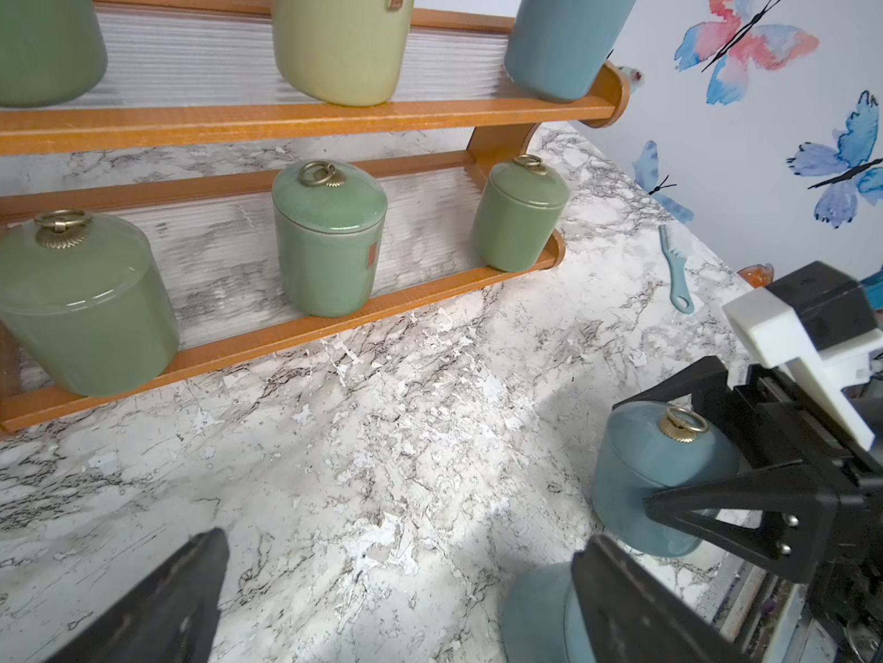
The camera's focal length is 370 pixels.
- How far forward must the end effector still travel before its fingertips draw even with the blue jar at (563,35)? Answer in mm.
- Around 255 mm.
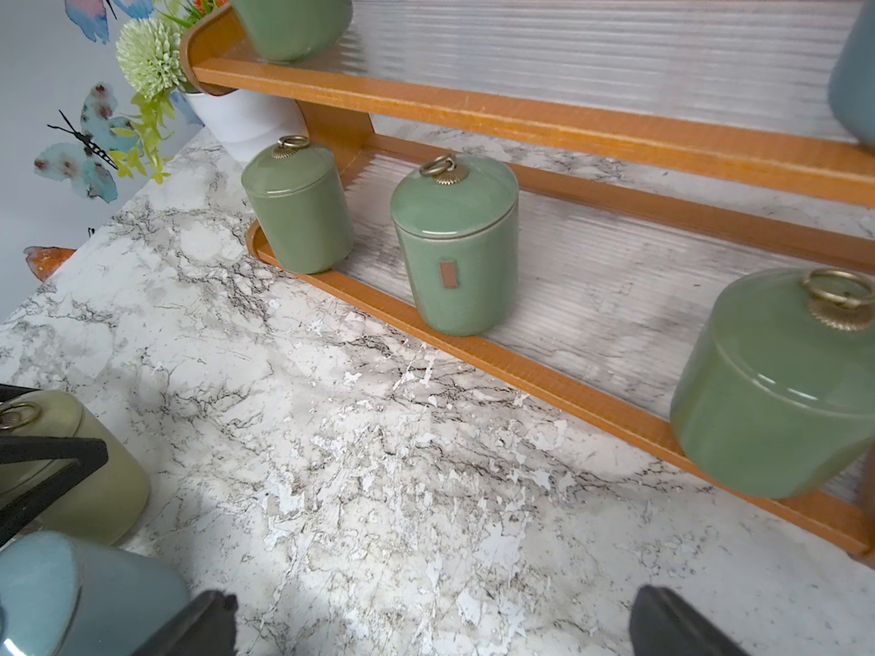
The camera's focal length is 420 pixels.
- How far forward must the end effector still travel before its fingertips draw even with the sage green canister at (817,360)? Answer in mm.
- Around 86 mm.
